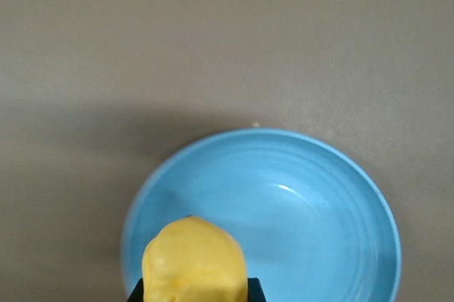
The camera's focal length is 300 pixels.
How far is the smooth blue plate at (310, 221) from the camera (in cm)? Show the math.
Actual size: about 18.6 cm
Edge pixels: (136, 197), (399, 249)
Apparent size = sqrt((399 - 136)^2 + (249 - 197)^2) = 268 px
Depth = focal length * actual size / apparent size = 300 * 18.6 / 268 = 20.8 cm
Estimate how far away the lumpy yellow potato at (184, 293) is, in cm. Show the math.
Actual size: about 4.5 cm
Edge pixels: (144, 294), (246, 292)
Apparent size = sqrt((246 - 144)^2 + (294 - 292)^2) = 102 px
Depth = focal length * actual size / apparent size = 300 * 4.5 / 102 = 13.2 cm
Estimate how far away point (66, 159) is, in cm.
24.4
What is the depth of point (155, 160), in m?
0.24
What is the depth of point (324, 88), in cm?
21.6
